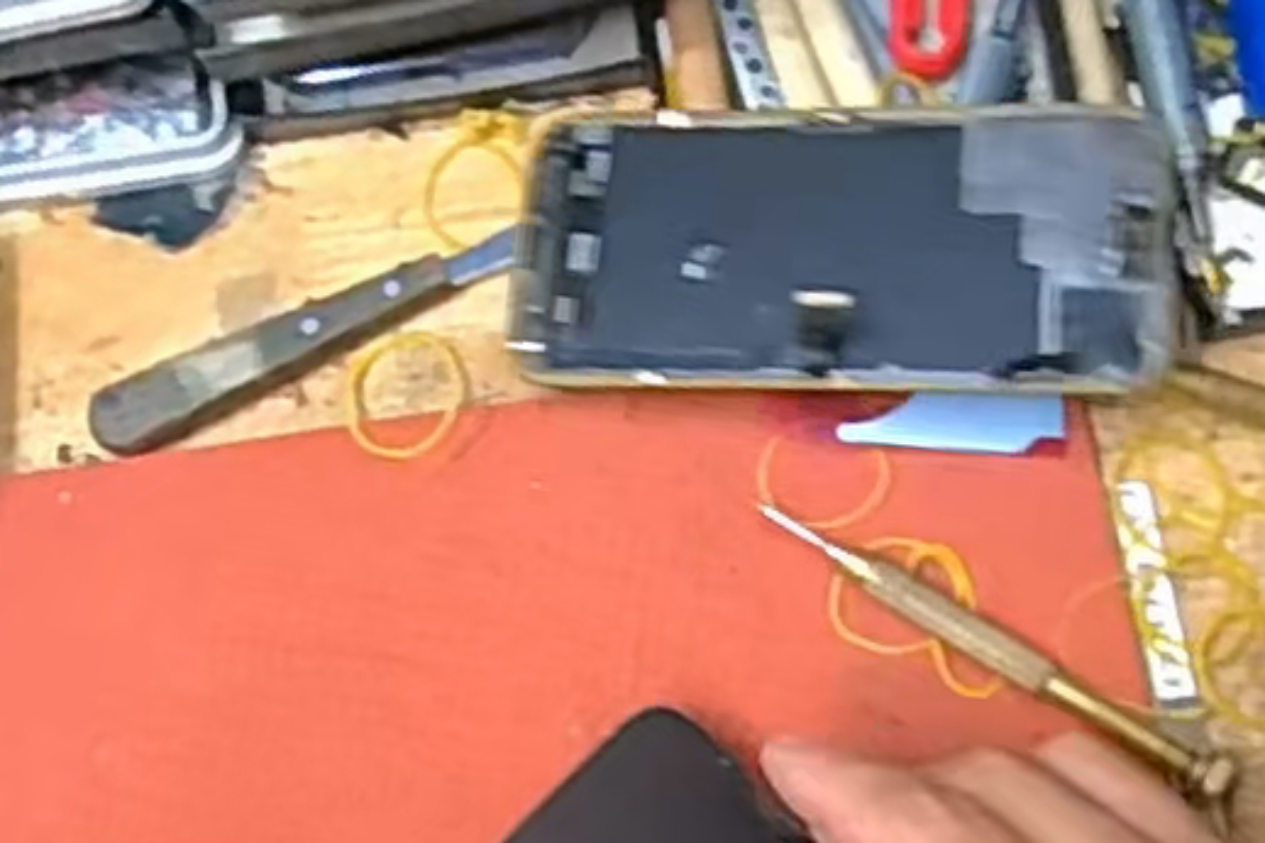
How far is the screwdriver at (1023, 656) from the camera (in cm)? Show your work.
Edge pixels: (758, 508), (1232, 792)
Physical size across the line of sight ≈ 11.8 cm
Apparent size = sqrt((1232 - 758)^2 + (792 - 508)^2) = 553 px
Focal length ≈ 1670 px
Distance = focal length * physical size / apparent size = 1670 * 11.8 / 553 = 35.6 cm
